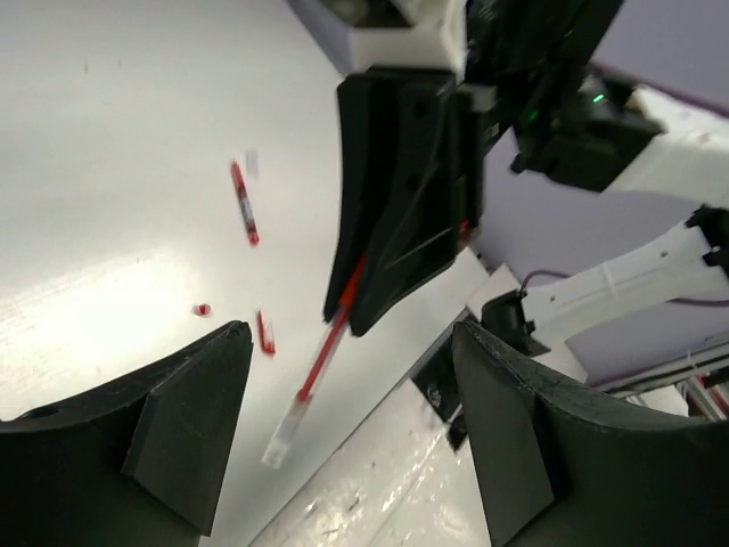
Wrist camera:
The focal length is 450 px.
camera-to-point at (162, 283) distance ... 43.5 centimeters
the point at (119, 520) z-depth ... 7.3 centimeters
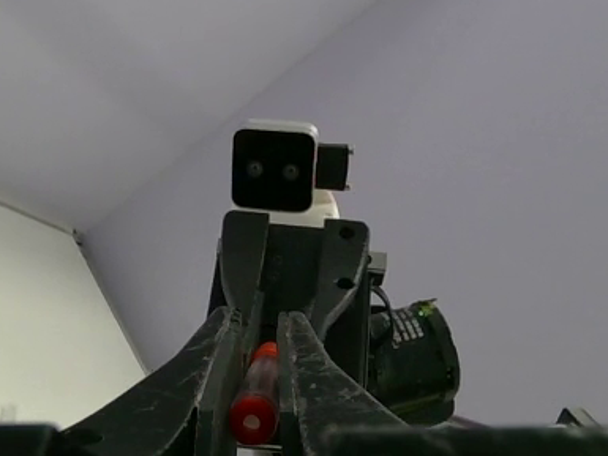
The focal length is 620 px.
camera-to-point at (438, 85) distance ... 96.0 centimeters
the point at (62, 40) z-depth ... 77.5 centimeters
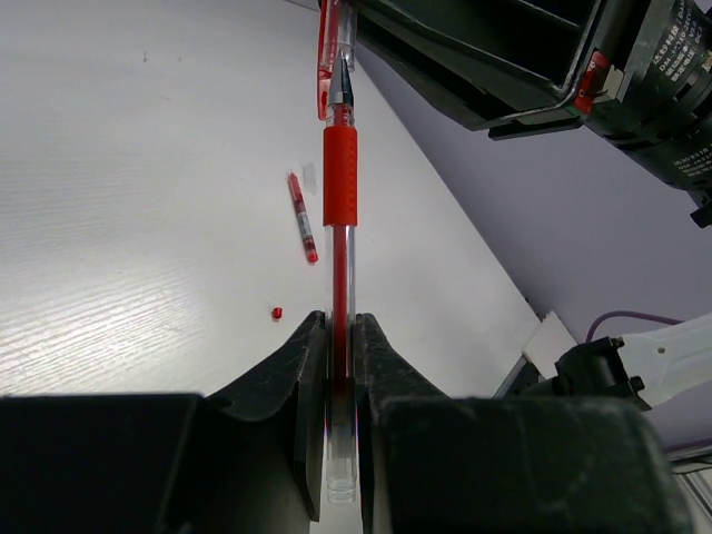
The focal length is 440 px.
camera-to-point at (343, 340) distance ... 12.4 centimeters
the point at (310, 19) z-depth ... 77.1 centimeters
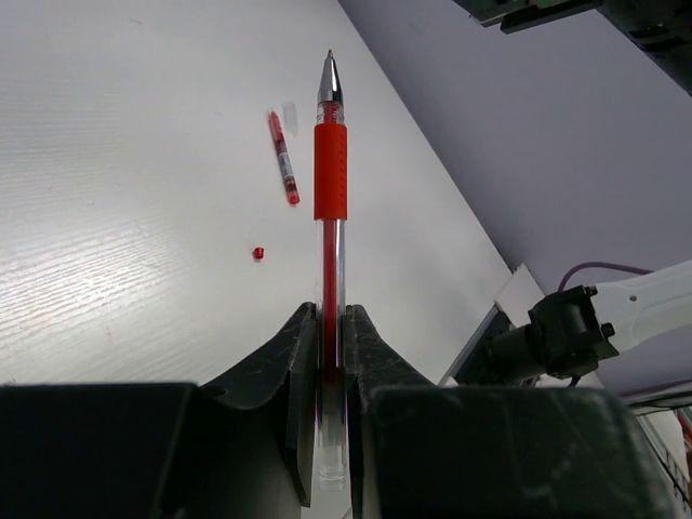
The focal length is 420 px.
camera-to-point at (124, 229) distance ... 29.0 centimeters
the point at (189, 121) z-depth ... 37.7 centimeters
